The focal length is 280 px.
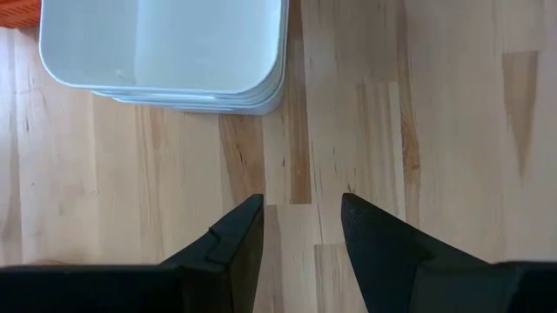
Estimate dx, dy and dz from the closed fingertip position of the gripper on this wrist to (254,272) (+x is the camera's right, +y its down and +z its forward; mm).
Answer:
(-18, 15, -24)

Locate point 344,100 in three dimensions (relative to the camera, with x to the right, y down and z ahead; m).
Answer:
(0.062, -0.057, 0.275)

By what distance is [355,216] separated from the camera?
8.9 centimetres

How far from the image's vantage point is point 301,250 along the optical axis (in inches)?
10.90

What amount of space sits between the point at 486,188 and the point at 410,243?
0.839 feet

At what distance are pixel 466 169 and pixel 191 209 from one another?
0.889 ft

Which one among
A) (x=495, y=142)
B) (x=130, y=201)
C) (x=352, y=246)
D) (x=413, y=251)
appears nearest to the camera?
(x=413, y=251)

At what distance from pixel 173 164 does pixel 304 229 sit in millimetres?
147

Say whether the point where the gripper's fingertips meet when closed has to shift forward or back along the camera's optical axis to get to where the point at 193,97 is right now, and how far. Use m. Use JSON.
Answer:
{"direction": "forward", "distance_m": 0.062}

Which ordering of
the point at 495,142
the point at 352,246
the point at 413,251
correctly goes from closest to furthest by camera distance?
the point at 413,251 < the point at 352,246 < the point at 495,142

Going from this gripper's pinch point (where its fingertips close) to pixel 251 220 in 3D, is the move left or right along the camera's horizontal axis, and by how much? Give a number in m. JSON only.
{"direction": "left", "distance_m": 0.019}

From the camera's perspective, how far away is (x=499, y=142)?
0.862 feet

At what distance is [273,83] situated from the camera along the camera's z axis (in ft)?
0.589

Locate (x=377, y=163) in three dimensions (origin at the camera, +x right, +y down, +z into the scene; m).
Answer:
(0.093, 0.004, 0.272)

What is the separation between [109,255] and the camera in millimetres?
294

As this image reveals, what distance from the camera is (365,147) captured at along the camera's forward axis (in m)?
0.273

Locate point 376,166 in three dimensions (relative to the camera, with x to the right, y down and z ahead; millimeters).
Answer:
(92, 7, 272)

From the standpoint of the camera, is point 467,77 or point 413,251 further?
point 467,77

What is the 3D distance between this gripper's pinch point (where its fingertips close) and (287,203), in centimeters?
17.1

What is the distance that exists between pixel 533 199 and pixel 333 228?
0.612 ft

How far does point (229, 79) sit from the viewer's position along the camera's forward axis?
26.5cm

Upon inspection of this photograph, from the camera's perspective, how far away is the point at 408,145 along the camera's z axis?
0.884 feet

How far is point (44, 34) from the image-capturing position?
16.3 cm

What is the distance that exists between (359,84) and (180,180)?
0.664 ft

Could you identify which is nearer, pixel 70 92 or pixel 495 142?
pixel 495 142

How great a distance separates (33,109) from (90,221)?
0.137 m
